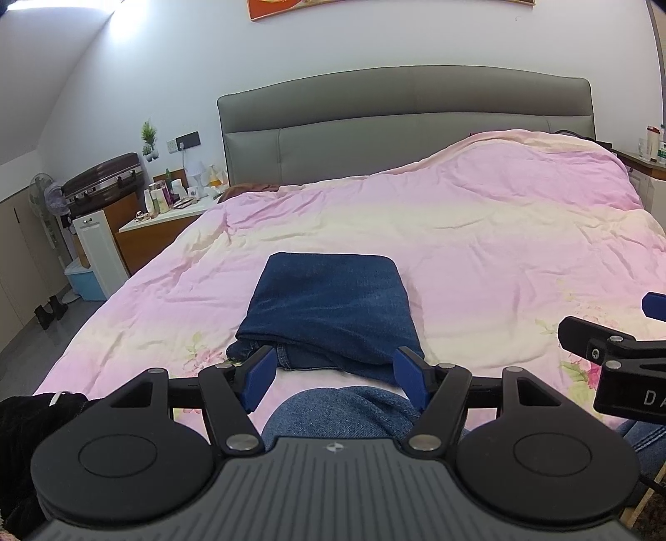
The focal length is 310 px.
Prompt: Would you say pixel <288, 382> is behind pixel <442, 95>, depth-wise, from the camera's view? (Y/N)
Response: N.

Prompt: what's the real distance pixel <433, 155> to pixel <288, 382>
Response: They're about 1067 mm apart.

Prompt: From this vantage point, how far off is pixel <462, 293>?
Response: I'd say 557 mm.

Prompt: Which is closer: pixel <356, 46>, pixel <572, 392>?
Response: Looks like pixel <572, 392>.

Prompt: Pixel <229, 244> is how far from the camera?
Response: That's 891 mm.

Prompt: I'd like the distance from the camera to pixel <433, 155>.
Response: 1144 mm.

Prompt: Determine the distance from pixel <229, 244> to pixel <462, 293>.
Response: 670 mm

